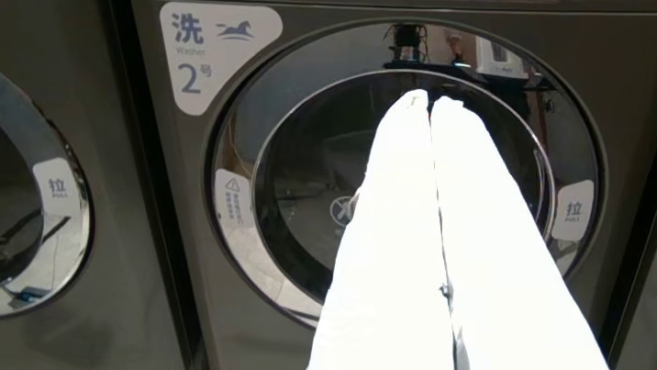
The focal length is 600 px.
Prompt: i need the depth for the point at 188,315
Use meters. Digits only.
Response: 1.156

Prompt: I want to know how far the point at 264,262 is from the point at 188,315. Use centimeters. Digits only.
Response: 32.2

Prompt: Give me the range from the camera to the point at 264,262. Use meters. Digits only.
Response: 0.910

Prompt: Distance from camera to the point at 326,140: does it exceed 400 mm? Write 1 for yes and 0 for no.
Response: 1

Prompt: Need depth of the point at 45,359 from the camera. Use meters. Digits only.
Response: 1.130

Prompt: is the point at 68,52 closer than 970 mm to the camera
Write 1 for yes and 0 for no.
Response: 1

